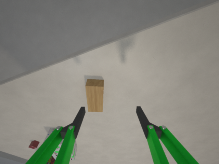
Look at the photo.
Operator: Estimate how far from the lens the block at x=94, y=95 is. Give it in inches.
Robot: 9.1
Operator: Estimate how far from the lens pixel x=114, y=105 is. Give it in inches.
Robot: 11.7
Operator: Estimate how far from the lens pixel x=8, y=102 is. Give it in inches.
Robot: 11.2
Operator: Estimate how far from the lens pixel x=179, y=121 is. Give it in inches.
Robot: 14.0
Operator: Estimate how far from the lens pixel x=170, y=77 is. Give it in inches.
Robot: 9.1
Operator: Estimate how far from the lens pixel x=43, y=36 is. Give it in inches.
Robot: 39.5
